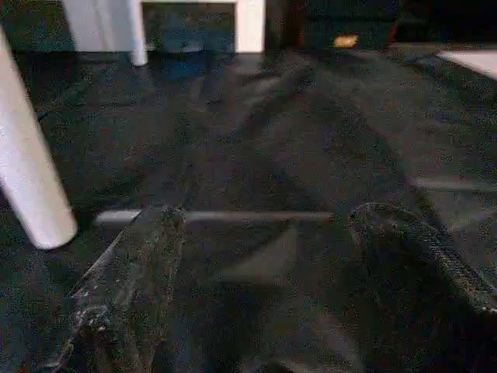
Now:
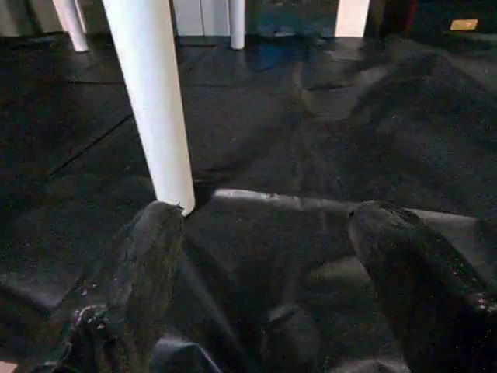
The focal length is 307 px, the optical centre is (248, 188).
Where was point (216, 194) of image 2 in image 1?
[99, 218]
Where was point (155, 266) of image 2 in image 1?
on the gripper
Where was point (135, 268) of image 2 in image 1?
on the gripper
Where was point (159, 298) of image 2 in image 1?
on the gripper
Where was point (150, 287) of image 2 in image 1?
on the gripper
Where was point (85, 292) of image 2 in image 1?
on the gripper
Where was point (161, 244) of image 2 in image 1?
on the gripper
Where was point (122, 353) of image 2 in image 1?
on the gripper
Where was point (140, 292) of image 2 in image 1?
on the gripper
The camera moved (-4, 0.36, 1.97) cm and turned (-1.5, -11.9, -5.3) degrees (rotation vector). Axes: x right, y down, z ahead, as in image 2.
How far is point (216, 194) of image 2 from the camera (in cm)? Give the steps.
In image 1: (99, 218)
Lens distortion: small
Without the rotation = (99, 218) rotated by (1.5, 11.9, 5.3) degrees = (170, 198)
Parallax in x = 170 - 216 = -46 px
Pixels from centre = 170 - 248 = -78 px
Depth = (focal length * move right - pixels from centre * move ahead) / parallax = (307 * (-4) - (-78) * 1.97) / (-46) = (-1228 - (-153.66)) / (-46) = -1074.34 / (-46) = 23.4 cm
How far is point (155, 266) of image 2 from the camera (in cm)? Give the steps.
In image 1: it moves with the camera, so can't triangulate
Depth by eye: about 7.7 cm
